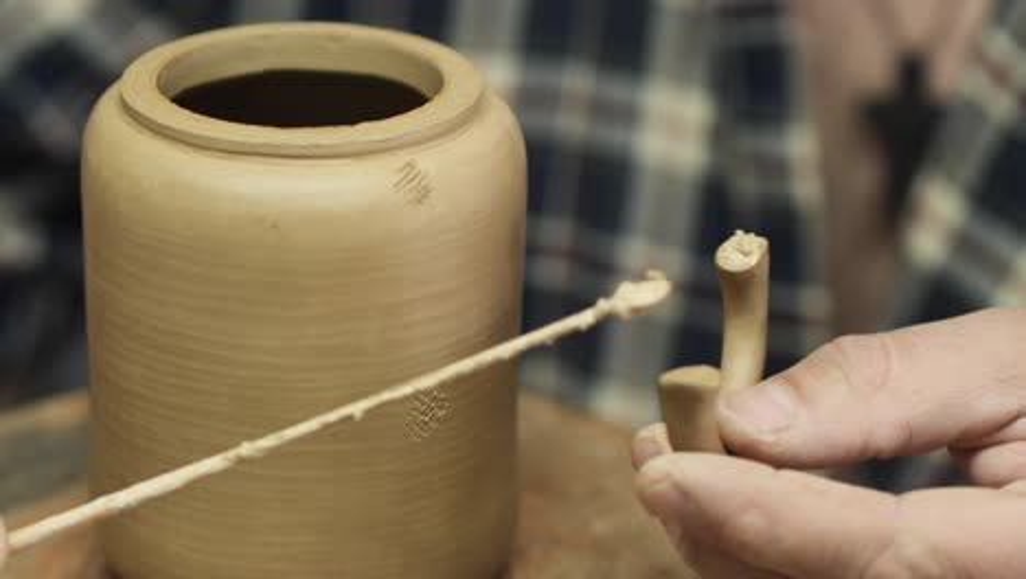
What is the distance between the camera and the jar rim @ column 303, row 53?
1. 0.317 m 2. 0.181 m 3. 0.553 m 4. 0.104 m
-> 3.
